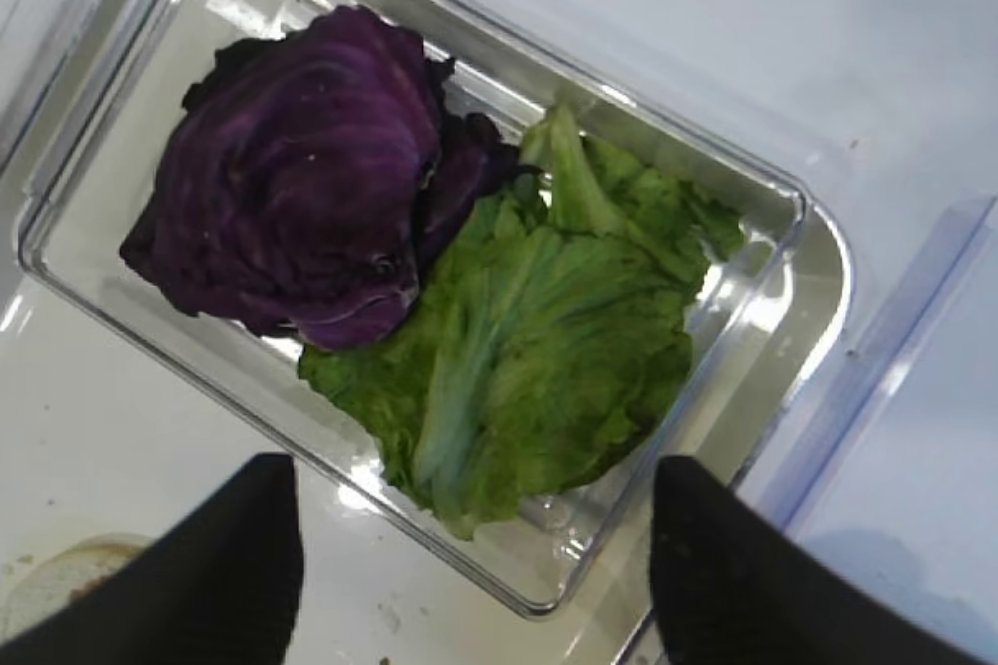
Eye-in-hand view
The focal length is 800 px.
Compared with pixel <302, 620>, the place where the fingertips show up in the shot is higher.
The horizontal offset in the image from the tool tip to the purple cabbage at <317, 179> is 4.7 centimeters to the left.
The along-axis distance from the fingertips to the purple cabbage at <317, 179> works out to 13.7 centimeters.
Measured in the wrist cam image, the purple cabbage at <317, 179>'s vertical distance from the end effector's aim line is 1.8 centimeters up.
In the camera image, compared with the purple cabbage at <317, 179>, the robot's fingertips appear lower.
